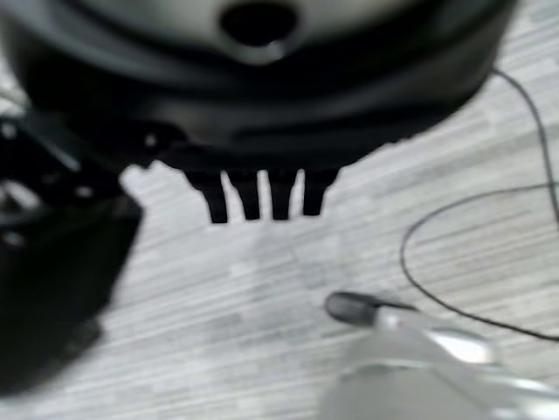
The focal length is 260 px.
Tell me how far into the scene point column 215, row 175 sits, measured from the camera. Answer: Approximately 0.100 m.
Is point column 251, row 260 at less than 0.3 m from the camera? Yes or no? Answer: no
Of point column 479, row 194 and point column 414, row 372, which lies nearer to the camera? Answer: point column 414, row 372
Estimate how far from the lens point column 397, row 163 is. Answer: 0.639 m.
